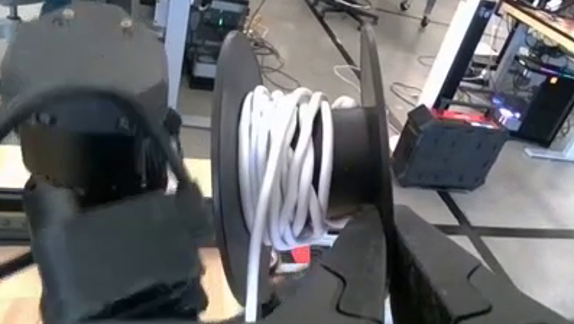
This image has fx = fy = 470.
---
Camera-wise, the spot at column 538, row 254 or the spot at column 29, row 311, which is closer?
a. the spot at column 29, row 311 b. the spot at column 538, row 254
a.
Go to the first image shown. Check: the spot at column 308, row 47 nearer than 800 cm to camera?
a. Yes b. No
a.
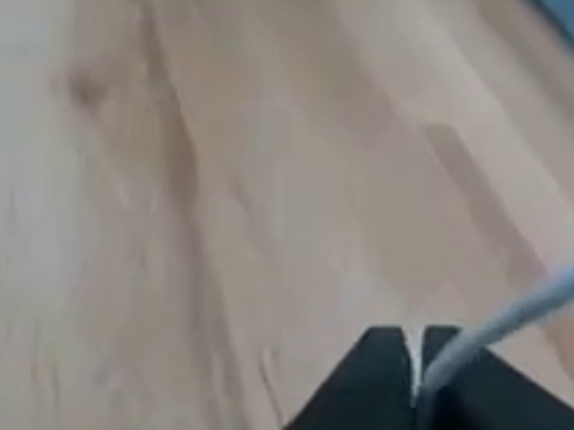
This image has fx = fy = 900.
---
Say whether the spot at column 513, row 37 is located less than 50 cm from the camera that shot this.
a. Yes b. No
a.
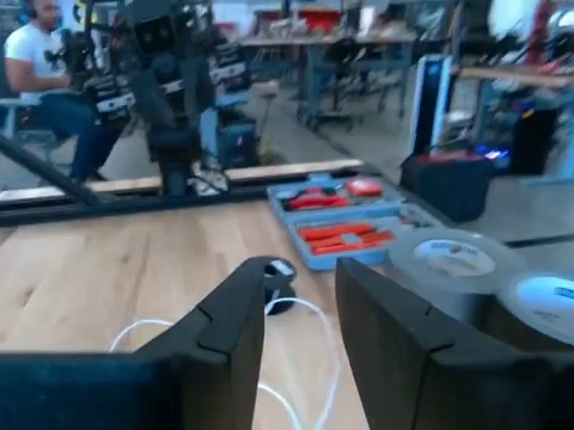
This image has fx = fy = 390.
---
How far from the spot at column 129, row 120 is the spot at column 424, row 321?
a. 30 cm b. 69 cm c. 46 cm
c.
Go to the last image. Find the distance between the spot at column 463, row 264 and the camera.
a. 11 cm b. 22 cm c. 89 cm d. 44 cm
d.
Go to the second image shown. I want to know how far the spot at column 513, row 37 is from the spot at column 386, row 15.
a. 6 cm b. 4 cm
a.
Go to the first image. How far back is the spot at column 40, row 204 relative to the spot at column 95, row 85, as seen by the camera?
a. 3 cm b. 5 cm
a.
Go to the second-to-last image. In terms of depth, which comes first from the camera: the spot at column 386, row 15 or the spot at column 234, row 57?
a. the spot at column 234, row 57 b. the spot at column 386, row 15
a.
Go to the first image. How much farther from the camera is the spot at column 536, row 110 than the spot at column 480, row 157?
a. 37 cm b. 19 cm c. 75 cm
c.
